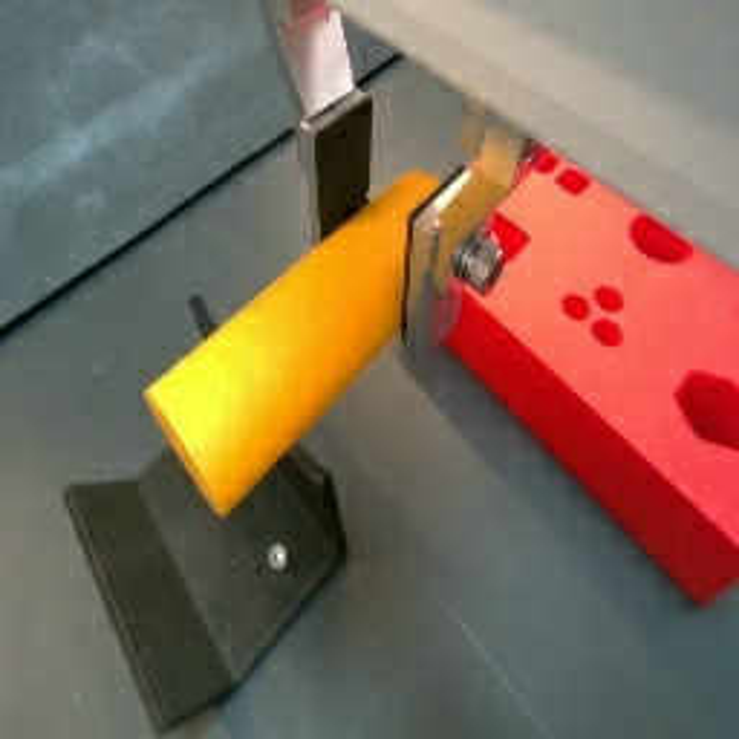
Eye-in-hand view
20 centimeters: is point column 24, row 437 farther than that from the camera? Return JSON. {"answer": true}
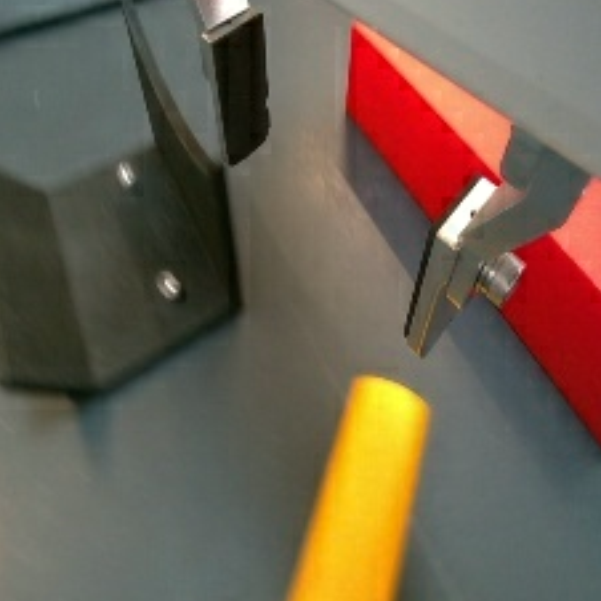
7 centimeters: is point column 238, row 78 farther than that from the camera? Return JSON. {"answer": true}
